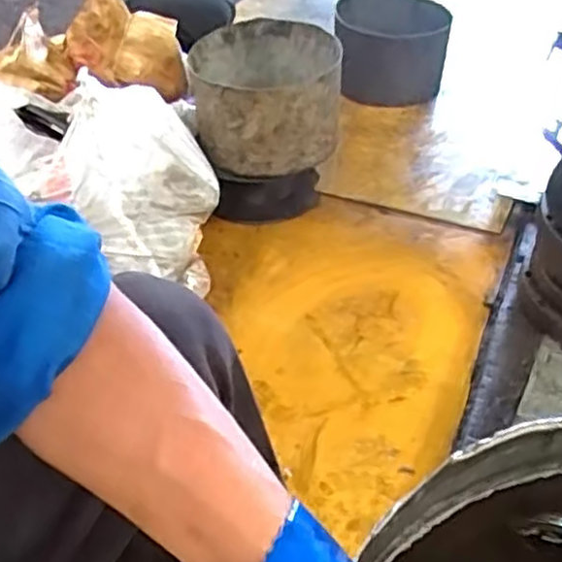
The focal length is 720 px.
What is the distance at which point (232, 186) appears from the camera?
1418 millimetres

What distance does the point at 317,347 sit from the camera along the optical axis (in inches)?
45.77

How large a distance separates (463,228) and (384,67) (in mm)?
477

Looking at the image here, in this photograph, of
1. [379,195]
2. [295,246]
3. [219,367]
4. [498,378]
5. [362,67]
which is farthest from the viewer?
[362,67]

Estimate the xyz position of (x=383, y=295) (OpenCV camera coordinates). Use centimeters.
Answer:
(17.7, 2.5, 125.2)

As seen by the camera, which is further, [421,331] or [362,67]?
[362,67]

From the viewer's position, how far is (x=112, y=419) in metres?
0.355

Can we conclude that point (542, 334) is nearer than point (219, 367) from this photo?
No

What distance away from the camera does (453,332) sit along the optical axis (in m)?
1.181

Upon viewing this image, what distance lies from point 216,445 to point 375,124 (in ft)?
4.362

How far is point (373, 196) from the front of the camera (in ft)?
4.905

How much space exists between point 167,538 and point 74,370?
0.321ft

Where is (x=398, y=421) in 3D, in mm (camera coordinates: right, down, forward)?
(173, 208, 1071)

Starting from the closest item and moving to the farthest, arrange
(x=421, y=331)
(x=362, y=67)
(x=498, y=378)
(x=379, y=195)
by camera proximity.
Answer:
(x=498, y=378), (x=421, y=331), (x=379, y=195), (x=362, y=67)

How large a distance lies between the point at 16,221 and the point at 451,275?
1026 millimetres

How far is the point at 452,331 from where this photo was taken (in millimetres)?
1181

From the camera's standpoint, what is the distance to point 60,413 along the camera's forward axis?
0.359 metres

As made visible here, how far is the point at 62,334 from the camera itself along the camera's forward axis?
34.1 centimetres

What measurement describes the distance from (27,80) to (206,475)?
1083 mm

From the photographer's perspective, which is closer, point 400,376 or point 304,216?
point 400,376

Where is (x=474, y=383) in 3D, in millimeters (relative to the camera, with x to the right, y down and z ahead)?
(286, 153, 1084)

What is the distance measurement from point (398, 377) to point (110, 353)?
804 mm

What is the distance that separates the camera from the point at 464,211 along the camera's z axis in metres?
1.419
